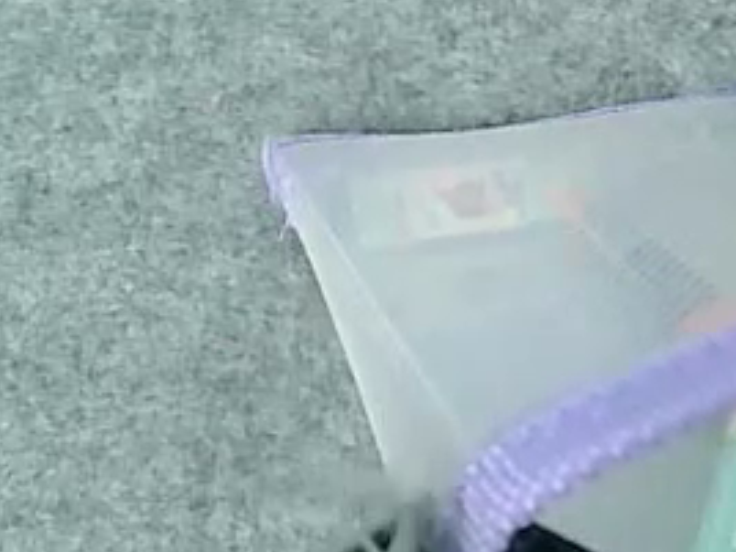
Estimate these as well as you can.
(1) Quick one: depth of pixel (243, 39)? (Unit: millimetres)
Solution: 334 mm
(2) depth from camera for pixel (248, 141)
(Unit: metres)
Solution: 0.327 m
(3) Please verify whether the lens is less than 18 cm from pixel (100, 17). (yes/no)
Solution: no
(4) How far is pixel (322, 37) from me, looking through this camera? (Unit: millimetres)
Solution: 331 mm
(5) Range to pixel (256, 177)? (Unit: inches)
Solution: 12.8 in
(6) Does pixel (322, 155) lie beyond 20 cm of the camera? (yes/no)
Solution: yes
